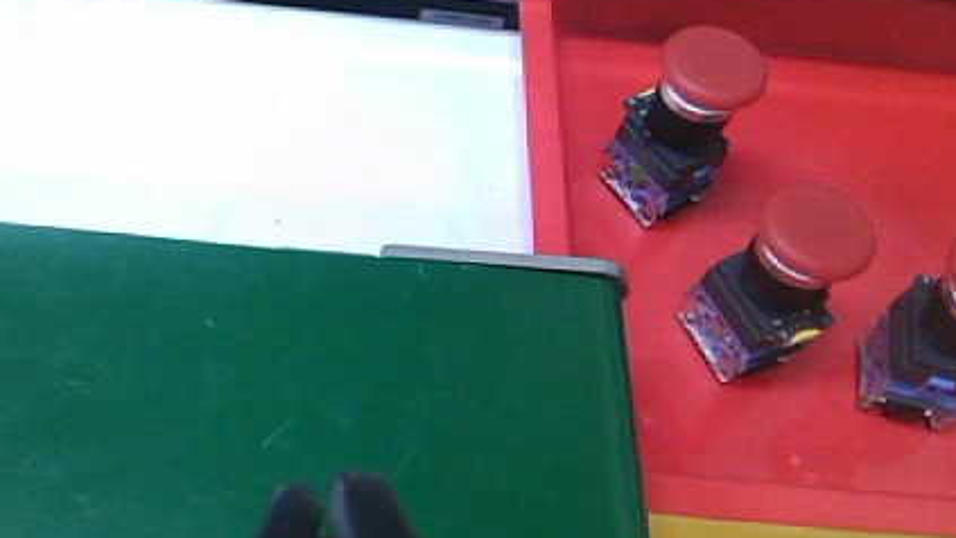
[request] Which side edge, left or right, could the red button at pixel [814, 233] reach only after the longer sideways trip?
[reply] left
[request] If the red tray at pixel [905, 98] were knocked straight sideways toward the farther of the photo's left and right edges, which edge would it head for, left or right?
[reply] left
